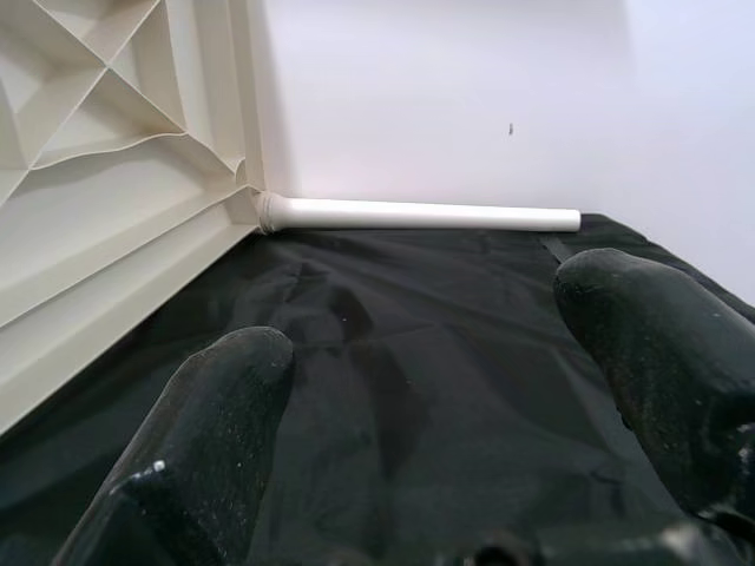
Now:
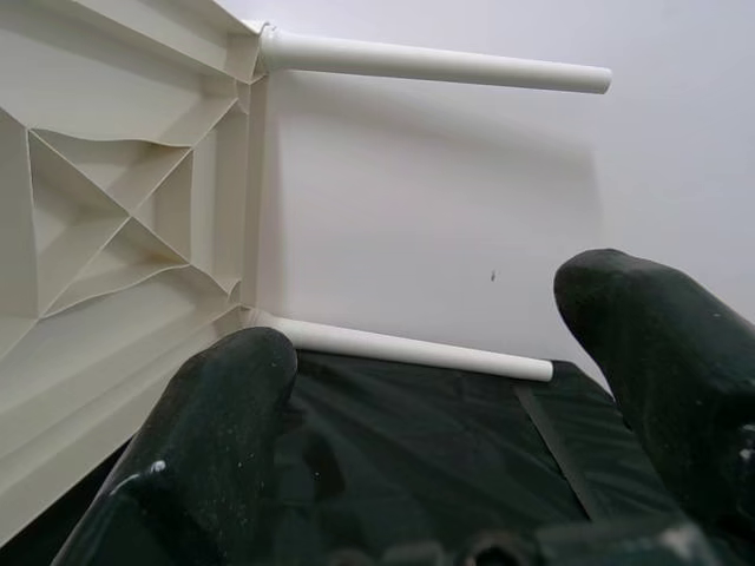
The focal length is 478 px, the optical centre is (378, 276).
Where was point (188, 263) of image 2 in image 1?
[184, 132]
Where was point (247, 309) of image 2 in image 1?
[257, 192]
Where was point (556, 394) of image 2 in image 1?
[585, 240]
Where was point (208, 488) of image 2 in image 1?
on the gripper
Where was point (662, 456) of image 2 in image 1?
on the gripper
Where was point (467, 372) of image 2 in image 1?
[492, 230]
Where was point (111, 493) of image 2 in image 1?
on the gripper
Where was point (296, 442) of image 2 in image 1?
[322, 298]
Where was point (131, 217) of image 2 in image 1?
[108, 69]
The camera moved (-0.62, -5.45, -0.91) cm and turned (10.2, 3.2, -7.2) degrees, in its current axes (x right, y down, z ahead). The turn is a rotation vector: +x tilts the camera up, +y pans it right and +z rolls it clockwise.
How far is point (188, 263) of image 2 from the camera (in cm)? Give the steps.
Match in image 1: (184, 132)
Lens distortion: small
Without the rotation = (184, 132) rotated by (-10.2, -3.2, 7.2) degrees = (175, 195)
Shift in y = 195 − 263 = -68 px
Pixels from centre = 195 − 276 = -81 px
Depth = (focal length × move down − pixels from centre × move ahead) ÷ shift = (478 × (-5.45) − (-81) × (-0.91)) ÷ (-68) = (-2605.1 − 73.71) ÷ (-68) = -2678.81 ÷ (-68) = 39.4 cm
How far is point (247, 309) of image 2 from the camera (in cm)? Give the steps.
Match in image 1: (257, 192)
Lens distortion: small
Without the rotation = (257, 192) rotated by (-10.2, -3.2, 7.2) degrees = (237, 261)
Shift in y = 261 − 309 = -48 px
Pixels from centre = 261 − 276 = -15 px
Depth = (focal length × move down − pixels from centre × move ahead) ÷ shift = (478 × (-5.45) − (-15) × (-0.91)) ÷ (-48) = (-2605.1 − 13.65) ÷ (-48) = -2618.75 ÷ (-48) = 54.6 cm
